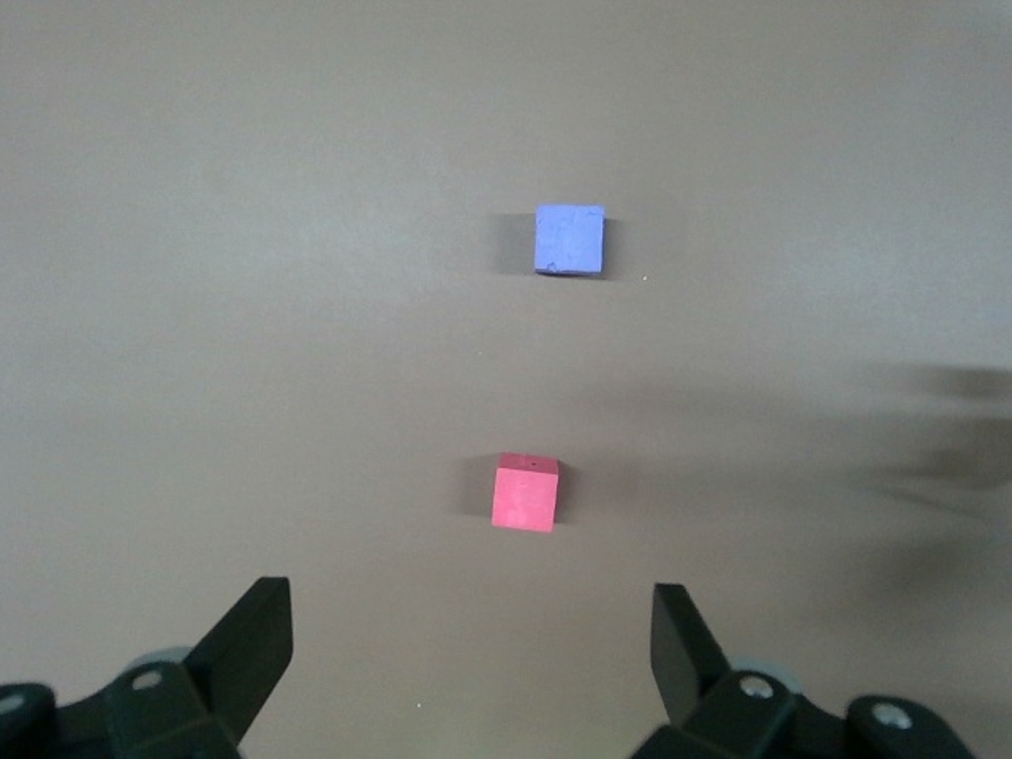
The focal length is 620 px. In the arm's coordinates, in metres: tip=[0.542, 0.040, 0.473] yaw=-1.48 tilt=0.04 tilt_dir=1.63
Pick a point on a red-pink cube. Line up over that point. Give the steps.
Red-pink cube: at (524, 492)
Where the gripper would land: (520, 406)
Error right in the image ≈ 0.004 m
Error up in the image ≈ -0.079 m
Image right, in the arm's axes = (cos(yaw), sin(yaw)) = (cos(-1.48), sin(-1.48)) = (0.091, -0.996)
Image up, in the arm's axes = (-sin(yaw), cos(yaw)) = (0.996, 0.091)
Move = error right · image right + error up · image up = 0.004 · (0.091, -0.996) + (-0.079) · (0.996, 0.091) = (-0.078, -0.011) m
New position = tip + move = (0.542, 0.040) + (-0.078, -0.011) = (0.464, 0.029) m
Distance to move = √((-0.078)² + (-0.011)²) = 0.079 m
Lined up to begin with (within 0.02 m)? 0.079 ≥ 0.02, so no
